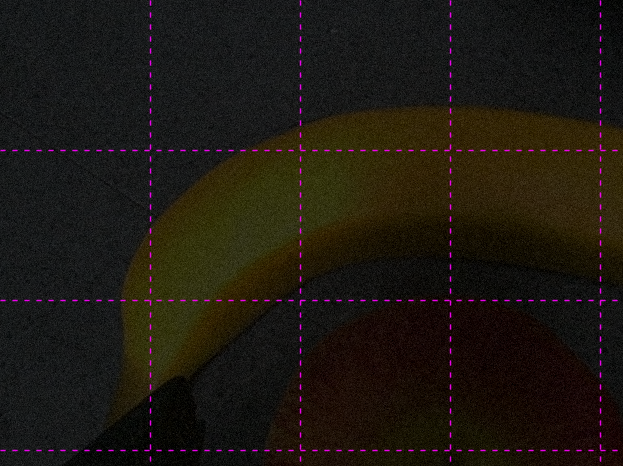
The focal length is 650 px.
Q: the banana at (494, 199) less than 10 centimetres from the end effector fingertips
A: yes
